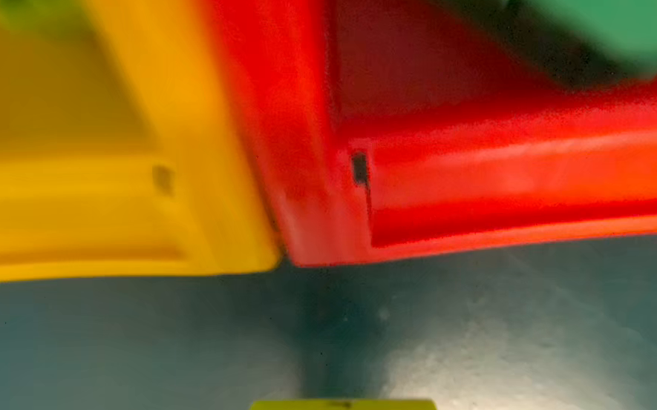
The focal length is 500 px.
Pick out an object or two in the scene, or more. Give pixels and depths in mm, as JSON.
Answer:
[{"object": "red bin", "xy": [632, 160], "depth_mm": 77}]

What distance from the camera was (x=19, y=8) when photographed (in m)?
0.10

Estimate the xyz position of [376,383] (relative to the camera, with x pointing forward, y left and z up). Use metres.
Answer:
(0.131, -0.013, -0.044)

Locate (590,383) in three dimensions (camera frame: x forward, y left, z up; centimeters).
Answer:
(12.7, -6.8, -4.3)

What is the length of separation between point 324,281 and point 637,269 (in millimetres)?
78

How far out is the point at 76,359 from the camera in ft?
0.44

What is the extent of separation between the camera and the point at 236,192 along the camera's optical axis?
0.07 m

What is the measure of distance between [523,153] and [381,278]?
5.8cm

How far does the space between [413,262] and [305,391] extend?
0.143 ft

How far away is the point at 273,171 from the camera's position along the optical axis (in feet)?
0.23

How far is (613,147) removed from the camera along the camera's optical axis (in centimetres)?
7.5

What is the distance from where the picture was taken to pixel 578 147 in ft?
0.25

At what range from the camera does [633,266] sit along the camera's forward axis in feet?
0.40

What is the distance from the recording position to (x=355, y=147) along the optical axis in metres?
0.07
